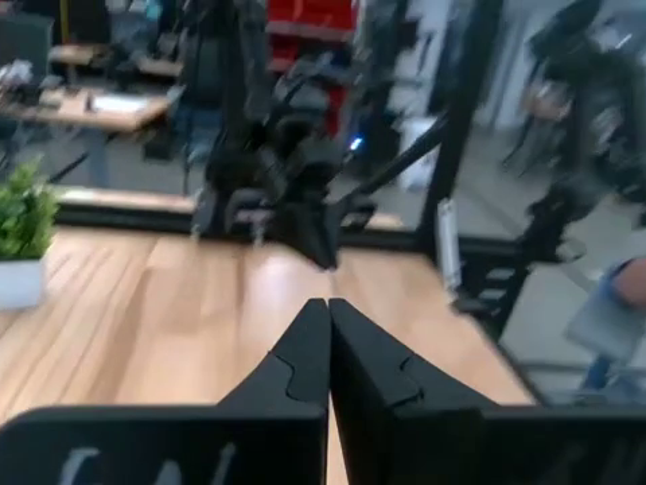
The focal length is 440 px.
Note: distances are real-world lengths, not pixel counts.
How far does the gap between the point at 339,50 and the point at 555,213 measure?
3093mm

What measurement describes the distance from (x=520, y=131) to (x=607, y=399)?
3.92m

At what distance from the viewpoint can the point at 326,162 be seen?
1.581ft

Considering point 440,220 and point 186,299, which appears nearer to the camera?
point 186,299

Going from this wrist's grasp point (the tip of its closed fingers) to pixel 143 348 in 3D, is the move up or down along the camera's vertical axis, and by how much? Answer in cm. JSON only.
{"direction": "down", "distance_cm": 10.0}

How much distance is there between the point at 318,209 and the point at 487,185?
3.63 meters

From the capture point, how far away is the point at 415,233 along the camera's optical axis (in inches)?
33.42

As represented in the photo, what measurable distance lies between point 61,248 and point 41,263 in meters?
0.17

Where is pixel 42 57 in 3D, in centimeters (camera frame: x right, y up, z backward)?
(-179.1, 118.3, -264.1)

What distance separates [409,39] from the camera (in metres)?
3.51

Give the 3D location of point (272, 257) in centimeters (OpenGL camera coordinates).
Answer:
(-8.5, -2.6, -72.0)

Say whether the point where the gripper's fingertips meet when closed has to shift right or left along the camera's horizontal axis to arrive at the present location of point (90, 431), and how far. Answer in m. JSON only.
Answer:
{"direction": "left", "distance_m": 0.020}

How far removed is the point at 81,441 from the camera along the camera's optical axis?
0.03 meters

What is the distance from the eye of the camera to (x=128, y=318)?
1.706ft

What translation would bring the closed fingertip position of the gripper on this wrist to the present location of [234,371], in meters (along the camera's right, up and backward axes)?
(-0.099, -0.121, -0.360)

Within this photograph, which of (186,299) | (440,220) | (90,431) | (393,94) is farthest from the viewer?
(393,94)

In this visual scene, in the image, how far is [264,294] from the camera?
61.8 centimetres

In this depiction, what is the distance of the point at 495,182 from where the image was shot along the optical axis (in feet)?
12.82

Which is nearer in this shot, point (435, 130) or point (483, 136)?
point (435, 130)

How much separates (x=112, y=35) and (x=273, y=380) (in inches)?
178.35

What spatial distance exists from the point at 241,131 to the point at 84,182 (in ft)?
9.84

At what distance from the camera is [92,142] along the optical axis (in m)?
2.08

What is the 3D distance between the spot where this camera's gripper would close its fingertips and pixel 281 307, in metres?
0.49

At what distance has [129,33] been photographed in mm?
3703

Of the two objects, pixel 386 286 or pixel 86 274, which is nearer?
pixel 86 274

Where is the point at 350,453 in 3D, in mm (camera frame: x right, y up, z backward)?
(5, -39, -81)

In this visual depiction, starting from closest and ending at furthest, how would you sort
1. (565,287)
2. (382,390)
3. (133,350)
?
1. (382,390)
2. (133,350)
3. (565,287)
